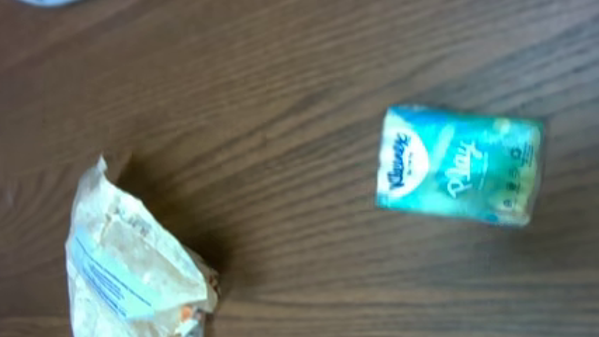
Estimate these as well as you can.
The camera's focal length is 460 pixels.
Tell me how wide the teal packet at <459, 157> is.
0.048 meters

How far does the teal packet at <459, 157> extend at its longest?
0.077 meters

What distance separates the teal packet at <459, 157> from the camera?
0.214 meters

